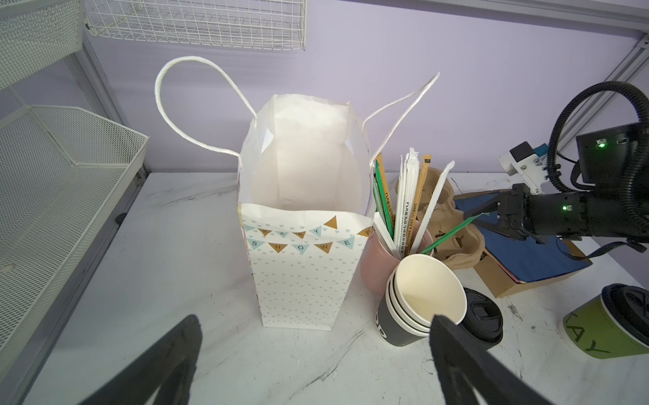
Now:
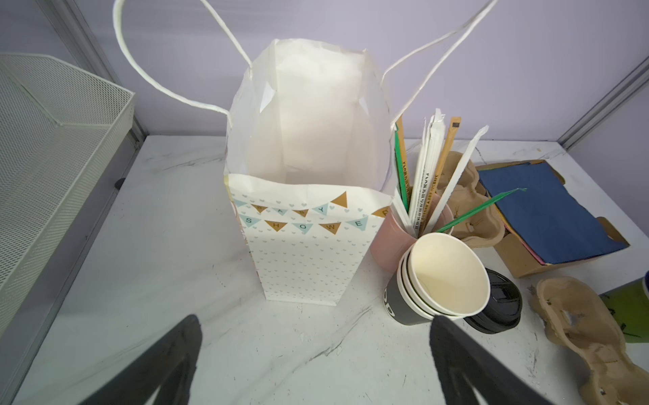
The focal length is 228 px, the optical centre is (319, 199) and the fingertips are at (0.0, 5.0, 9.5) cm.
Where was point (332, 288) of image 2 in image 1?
[326, 309]
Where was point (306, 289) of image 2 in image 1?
[302, 311]
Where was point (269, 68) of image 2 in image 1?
[269, 116]
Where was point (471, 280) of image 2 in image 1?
[451, 298]
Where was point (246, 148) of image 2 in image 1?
[251, 183]
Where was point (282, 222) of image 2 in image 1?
[283, 244]
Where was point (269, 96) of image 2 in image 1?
[269, 139]
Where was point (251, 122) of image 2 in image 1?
[254, 161]
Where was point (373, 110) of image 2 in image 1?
[356, 150]
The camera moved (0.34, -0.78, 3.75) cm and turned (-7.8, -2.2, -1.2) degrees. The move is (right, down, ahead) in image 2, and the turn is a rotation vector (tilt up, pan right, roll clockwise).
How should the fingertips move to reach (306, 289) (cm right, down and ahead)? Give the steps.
Same point in image 1: (302, 311)
Lens distortion: small
Without the rotation = (302, 311) rotated by (7.8, 2.2, 1.2) degrees = (310, 274)
Shift in y = 274 − 289 = -15 px
Pixels from centre = 274 − 199 = 75 px
Depth = (focal length × move down − pixels from centre × move ahead) ÷ shift = (228 × (-0.78) − 75 × 3.75) ÷ (-15) = (-177.84 − 281.25) ÷ (-15) = -459.09 ÷ (-15) = 30.6 cm
Right of the camera ≈ -1.8 cm
Down from the camera ≈ 11.2 cm
From the fingertips = (right, down, depth) − fingertips = (-1.8, 11.2, 30.6) − (0.0, 5.0, 9.5) = (-1.8, 6.2, 21.1) cm
Between the fingers? no
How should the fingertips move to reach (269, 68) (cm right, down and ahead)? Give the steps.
Same point in image 1: (269, 116)
Lens distortion: small, but non-square pixels can throw off triangulation
Depth by eye ≈ 26.7 cm
Right of the camera ≈ -5.8 cm
Down from the camera ≈ -14.5 cm
From the fingertips = (right, down, depth) − fingertips = (-5.8, -14.5, 26.7) − (0.0, 5.0, 9.5) = (-5.8, -19.5, 17.2) cm
Between the fingers? no
